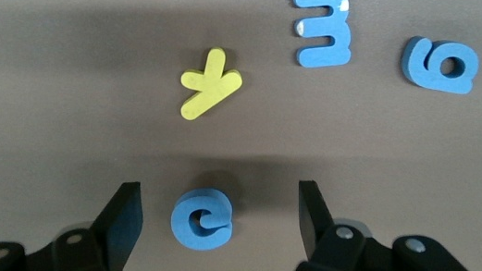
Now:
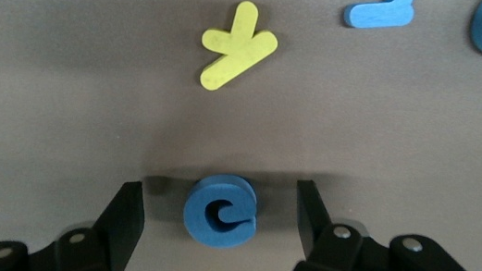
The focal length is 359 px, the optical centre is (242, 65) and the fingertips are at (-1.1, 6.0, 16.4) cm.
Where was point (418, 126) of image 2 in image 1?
[364, 144]
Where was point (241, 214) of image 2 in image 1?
[218, 220]
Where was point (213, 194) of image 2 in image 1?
[195, 204]
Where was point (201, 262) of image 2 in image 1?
[187, 262]
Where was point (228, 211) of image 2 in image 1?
[207, 218]
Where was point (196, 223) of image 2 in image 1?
[182, 229]
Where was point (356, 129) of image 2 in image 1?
[312, 147]
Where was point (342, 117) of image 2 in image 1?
[300, 138]
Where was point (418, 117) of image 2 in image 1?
[363, 137]
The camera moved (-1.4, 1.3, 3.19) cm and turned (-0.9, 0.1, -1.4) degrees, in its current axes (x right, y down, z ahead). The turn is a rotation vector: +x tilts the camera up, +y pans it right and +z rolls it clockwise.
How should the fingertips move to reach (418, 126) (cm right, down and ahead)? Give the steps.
Match in image 1: (364, 144)
Lens distortion: small
Corrected for the turn = (364, 144) rotated by (0.9, -0.1, 1.4) degrees = (361, 141)
Disparity in x = 361 − 418 = -57 px
Pixels from centre = 361 − 242 = 119 px
Depth = (focal length × move right − pixels from centre × move ahead) / disparity = (359 × (-1.4) − 119 × 3.19) / (-57) = (-502.6 − 379.61) / (-57) = -882.21 / (-57) = 15.5 cm
Right of the camera = (x − centre x) × depth / focal length = (418 − 242) × 15.5 / 359 = 7.6 cm
Down from the camera = (y − centre y) × depth / focal length = (126 − 65) × 15.5 / 359 = 2.6 cm
From the fingertips = (right, down, depth) − fingertips = (7.6, 2.6, 15.5) − (-1.1, 6.0, 16.4) = (8.7, -3.4, -0.9) cm
If I closed now, would that point be between the fingertips? no
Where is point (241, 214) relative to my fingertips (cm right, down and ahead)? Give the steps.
Match in image 1: (218, 220)
Lens distortion: small
Corrected for the turn = (218, 220) rotated by (0.9, -0.1, 1.4) degrees = (214, 213)
Disparity in x = 214 − 241 = -27 px
Pixels from centre = 214 − 242 = -28 px
Depth = (focal length × move right − pixels from centre × move ahead) / disparity = (359 × (-1.4) − (-28) × 3.19) / (-27) = (-502.6 − (-89.32)) / (-27) = -413.28 / (-27) = 15.3 cm
Right of the camera = (x − centre x) × depth / focal length = (241 − 242) × 15.3 / 359 = 0.0 cm
Down from the camera = (y − centre y) × depth / focal length = (214 − 65) × 15.3 / 359 = 6.4 cm
From the fingertips = (right, down, depth) − fingertips = (0.0, 6.4, 15.3) − (-1.1, 6.0, 16.4) = (1.1, 0.4, -1.1) cm
If I closed now, would that point be between the fingertips? yes
